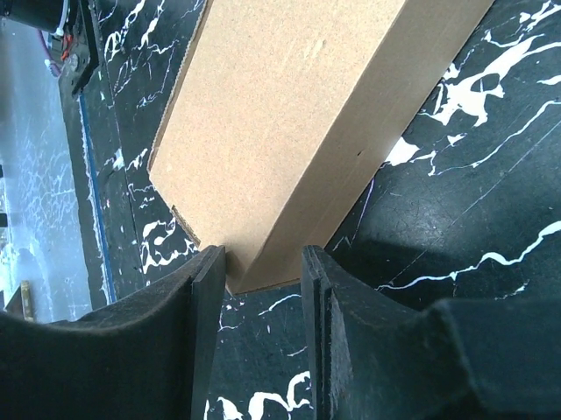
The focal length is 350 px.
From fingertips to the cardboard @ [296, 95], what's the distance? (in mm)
66 mm
